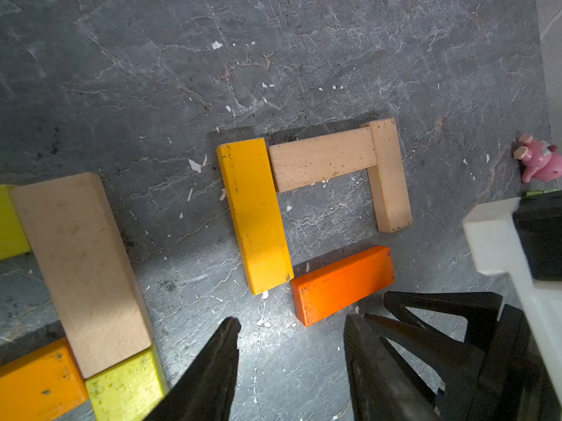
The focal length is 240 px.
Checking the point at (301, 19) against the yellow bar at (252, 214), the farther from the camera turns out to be the point at (301, 19).
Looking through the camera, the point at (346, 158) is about 17.5 cm away.
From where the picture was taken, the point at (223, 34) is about 15.3 cm away.
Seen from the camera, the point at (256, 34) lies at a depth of 16.2 cm.
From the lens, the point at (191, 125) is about 14.8 cm away.
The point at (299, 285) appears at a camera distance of 16.5 cm.
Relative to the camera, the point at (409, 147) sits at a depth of 22.1 cm.
